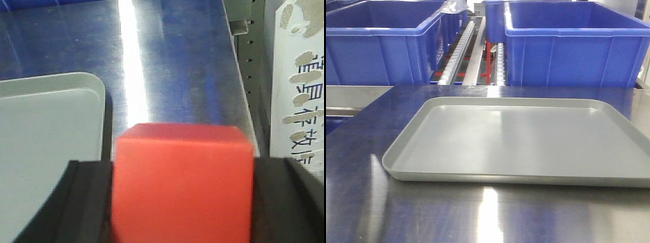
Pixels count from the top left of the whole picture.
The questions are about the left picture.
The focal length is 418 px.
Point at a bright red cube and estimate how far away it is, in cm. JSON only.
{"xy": [182, 203], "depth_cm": 9.7}
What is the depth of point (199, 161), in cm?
9.6
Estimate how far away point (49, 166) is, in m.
0.367
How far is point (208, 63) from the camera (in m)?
0.440
